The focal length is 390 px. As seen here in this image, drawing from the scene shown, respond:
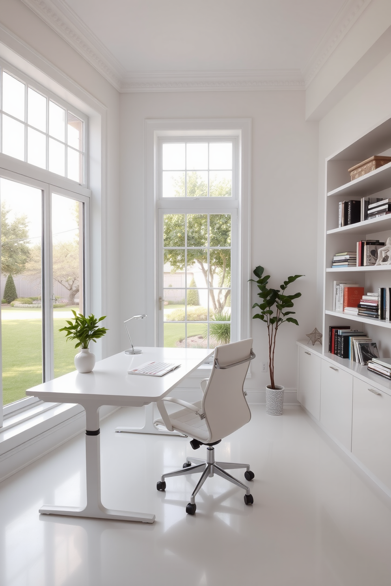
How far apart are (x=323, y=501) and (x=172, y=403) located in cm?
230

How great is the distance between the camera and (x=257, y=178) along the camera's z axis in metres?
4.27

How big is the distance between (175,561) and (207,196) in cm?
355

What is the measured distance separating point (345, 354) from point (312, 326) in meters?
1.04

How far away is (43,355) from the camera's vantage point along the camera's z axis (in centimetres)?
329

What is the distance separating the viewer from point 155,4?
120 inches

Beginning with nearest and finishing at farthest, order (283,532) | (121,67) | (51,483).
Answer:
1. (283,532)
2. (51,483)
3. (121,67)

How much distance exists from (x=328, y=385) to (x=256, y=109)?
9.85 ft

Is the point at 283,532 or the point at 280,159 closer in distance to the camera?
the point at 283,532

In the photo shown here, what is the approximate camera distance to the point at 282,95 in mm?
4215

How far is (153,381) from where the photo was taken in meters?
2.40

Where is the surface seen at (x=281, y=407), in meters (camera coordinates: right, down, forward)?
(0.89, 1.19, 4.00)

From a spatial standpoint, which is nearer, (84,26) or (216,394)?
(216,394)

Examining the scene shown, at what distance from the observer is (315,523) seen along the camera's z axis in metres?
2.17

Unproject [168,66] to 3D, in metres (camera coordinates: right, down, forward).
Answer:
(-0.28, -2.35, 3.99)

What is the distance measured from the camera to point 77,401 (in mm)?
2152

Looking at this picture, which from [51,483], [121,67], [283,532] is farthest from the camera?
[121,67]

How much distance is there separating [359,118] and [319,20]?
88cm

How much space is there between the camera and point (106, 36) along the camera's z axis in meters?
3.49

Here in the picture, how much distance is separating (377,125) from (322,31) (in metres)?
1.46

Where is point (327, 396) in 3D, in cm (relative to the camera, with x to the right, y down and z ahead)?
(115, 90, 334)

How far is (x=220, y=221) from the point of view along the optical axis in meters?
4.46

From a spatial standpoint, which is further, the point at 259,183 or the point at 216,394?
the point at 259,183
